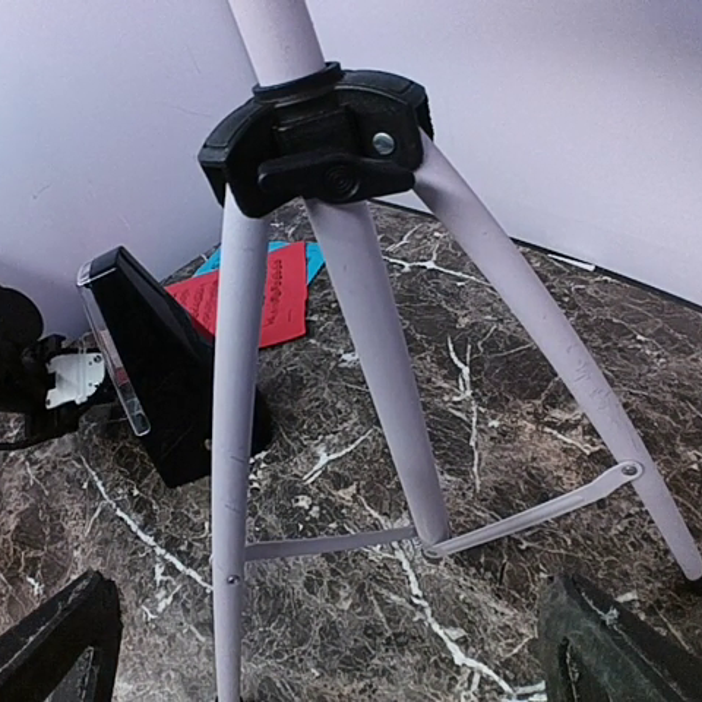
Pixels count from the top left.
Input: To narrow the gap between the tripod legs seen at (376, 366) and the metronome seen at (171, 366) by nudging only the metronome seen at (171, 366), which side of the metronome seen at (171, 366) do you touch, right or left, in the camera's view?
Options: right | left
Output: left
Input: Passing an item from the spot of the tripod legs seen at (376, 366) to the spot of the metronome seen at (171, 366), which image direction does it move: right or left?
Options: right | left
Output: left
